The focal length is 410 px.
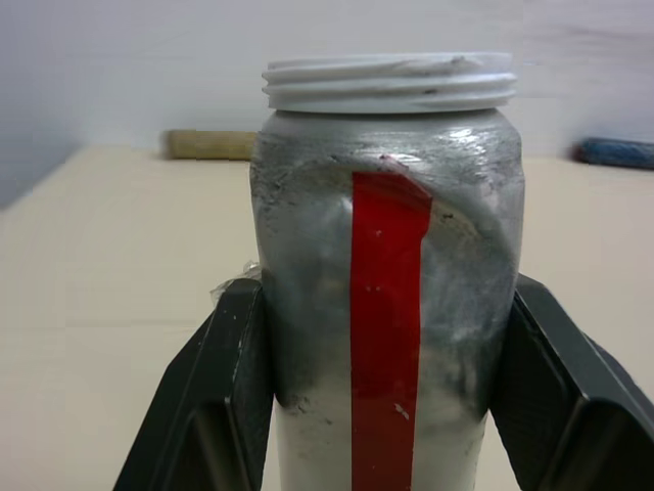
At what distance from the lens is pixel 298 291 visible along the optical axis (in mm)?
69

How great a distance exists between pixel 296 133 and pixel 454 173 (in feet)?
0.083

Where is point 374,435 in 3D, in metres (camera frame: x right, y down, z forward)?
(0.008, 0.034, 0.071)

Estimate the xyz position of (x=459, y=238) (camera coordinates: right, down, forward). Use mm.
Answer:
(20, -1, 62)

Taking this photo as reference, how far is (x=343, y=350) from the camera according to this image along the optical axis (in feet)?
0.220

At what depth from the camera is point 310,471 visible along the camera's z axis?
3.14 inches

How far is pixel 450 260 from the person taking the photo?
0.204 ft

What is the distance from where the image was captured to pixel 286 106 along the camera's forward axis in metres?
0.066

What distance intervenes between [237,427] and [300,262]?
27mm

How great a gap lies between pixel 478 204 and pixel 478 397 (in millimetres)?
36

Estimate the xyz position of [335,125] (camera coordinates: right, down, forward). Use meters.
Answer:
(0.001, -0.019, 0.062)

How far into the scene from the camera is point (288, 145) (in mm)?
65

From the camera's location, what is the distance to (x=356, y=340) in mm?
66

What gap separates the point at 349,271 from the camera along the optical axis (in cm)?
6.4

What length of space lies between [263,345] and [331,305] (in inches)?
0.73

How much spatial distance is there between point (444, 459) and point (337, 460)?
0.79 inches

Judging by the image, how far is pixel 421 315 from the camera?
64 mm
